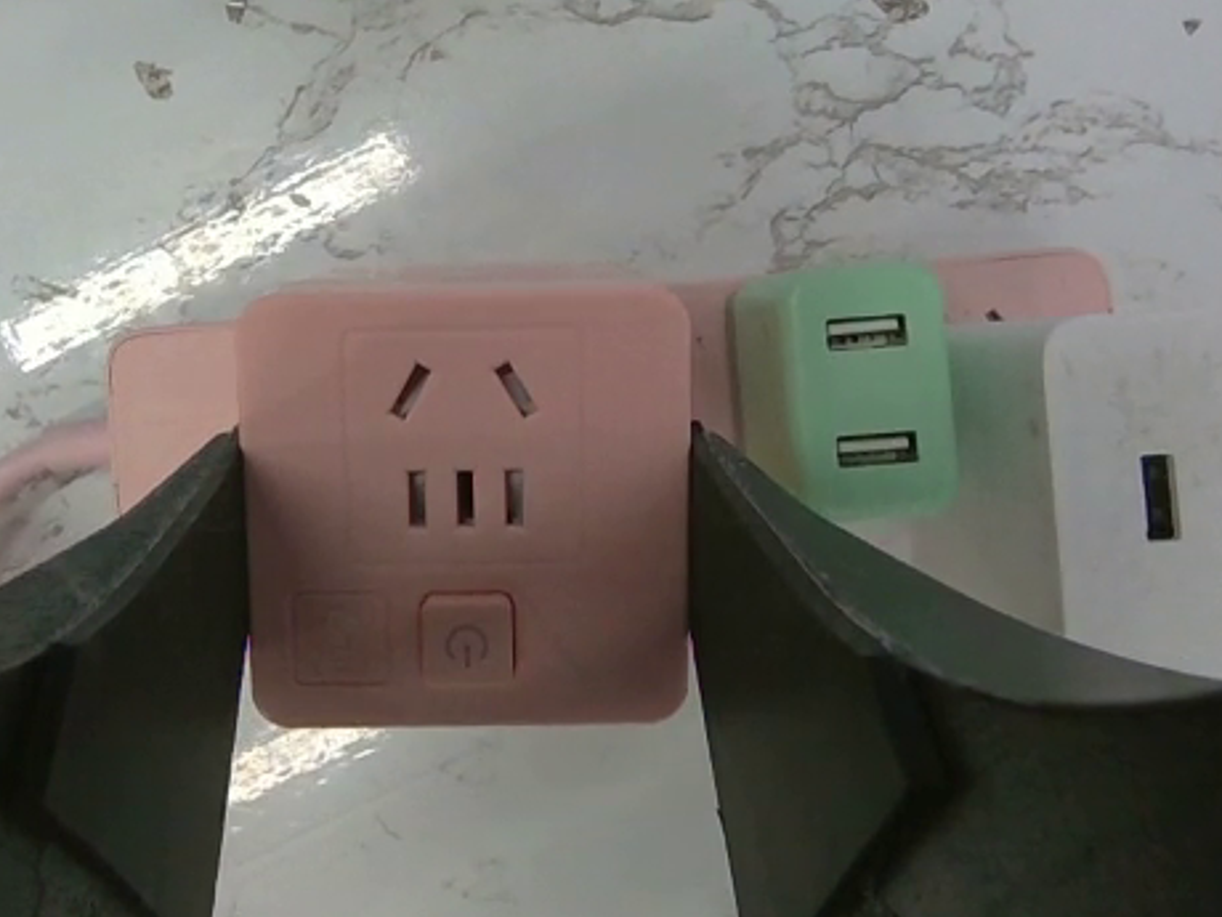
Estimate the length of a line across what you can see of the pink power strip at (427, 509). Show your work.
Physical size ≈ 5.6 cm
Edge pixels: (425, 285), (429, 721)
Apparent size = sqrt((429 - 425)^2 + (721 - 285)^2) = 436 px
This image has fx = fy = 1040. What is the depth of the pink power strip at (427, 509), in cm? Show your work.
Depth = focal length * physical size / apparent size = 1040 * 5.6 / 436 = 13.4 cm
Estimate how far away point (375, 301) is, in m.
0.135
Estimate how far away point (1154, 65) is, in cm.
23.4
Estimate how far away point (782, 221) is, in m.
0.234
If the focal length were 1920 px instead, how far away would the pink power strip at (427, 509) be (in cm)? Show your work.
Depth = focal length * physical size / apparent size = 1920 * 5.6 / 436 = 24.7 cm
